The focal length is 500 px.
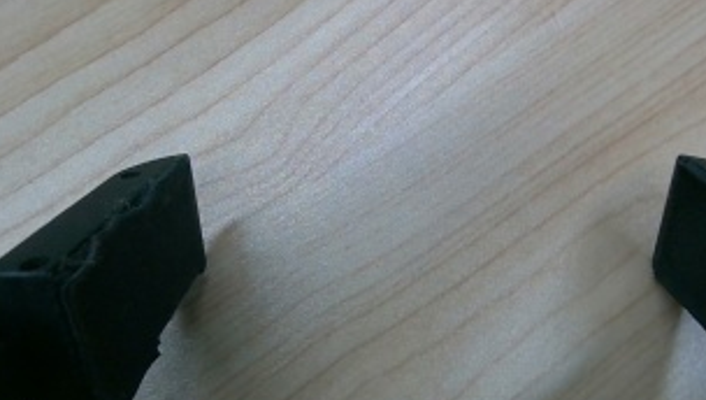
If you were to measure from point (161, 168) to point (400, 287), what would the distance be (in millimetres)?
47

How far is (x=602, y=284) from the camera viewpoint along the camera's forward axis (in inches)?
3.67

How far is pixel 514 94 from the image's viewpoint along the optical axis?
0.11 metres

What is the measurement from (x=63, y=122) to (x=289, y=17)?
5.5 centimetres

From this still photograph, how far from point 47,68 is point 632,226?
0.13 meters

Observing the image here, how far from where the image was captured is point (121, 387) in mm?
69

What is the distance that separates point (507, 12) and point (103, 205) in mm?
97

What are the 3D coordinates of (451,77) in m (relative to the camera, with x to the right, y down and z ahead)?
(0.023, -0.028, 0.112)

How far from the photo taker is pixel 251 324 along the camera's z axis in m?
0.10

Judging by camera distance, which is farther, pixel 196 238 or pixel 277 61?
pixel 277 61

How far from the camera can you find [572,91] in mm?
109

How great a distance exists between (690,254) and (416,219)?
1.89 inches

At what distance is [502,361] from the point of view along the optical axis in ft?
0.29

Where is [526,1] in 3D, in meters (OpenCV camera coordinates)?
(0.042, -0.049, 0.119)

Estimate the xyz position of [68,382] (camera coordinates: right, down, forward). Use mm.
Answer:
(-34, 22, 63)

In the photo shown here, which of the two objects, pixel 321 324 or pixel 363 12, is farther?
pixel 363 12

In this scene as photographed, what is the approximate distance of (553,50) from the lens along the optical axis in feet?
0.37

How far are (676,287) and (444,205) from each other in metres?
0.04

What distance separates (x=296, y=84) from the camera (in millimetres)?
114

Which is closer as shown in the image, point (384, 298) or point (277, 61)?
point (384, 298)

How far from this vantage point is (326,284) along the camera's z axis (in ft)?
0.32
